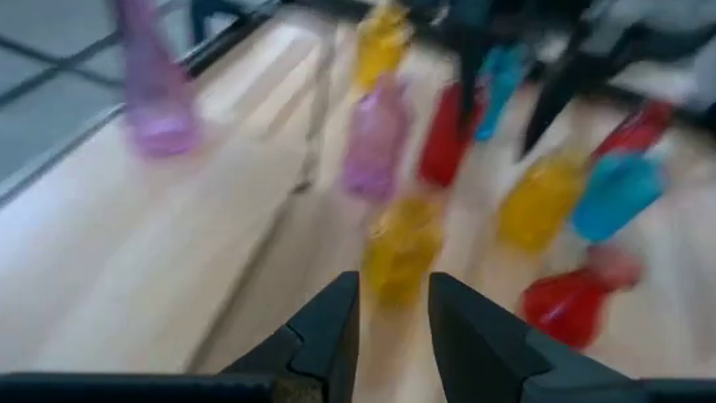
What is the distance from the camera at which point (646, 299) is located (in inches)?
16.98

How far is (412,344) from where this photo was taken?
35.7 centimetres

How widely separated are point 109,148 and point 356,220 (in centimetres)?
24.1

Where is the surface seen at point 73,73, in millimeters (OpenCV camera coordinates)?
(-1244, -560, 1872)

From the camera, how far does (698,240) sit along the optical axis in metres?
0.509

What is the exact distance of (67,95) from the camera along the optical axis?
1773 mm

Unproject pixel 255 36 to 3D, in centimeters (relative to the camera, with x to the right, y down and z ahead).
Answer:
(-15.6, -25.2, 66.0)

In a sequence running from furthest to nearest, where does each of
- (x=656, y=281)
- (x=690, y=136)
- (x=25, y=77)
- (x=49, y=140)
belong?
(x=25, y=77) → (x=49, y=140) → (x=690, y=136) → (x=656, y=281)

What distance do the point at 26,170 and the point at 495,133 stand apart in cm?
53.7

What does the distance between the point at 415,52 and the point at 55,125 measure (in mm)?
1567

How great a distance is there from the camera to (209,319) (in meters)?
0.299

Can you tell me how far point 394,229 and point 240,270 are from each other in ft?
0.403

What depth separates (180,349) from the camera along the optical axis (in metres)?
0.281

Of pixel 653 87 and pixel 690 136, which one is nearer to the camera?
pixel 690 136

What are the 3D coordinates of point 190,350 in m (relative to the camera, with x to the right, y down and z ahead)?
(-0.112, 0.100, 0.281)

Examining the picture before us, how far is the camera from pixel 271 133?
51.2cm

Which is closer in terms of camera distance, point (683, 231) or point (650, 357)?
point (650, 357)

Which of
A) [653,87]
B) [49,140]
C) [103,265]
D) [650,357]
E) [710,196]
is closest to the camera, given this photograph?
[103,265]

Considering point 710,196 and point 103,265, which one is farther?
point 710,196

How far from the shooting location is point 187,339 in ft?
0.938

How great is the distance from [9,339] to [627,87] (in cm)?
86.0

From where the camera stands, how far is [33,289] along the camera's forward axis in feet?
0.958

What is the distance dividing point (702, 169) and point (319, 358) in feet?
2.490
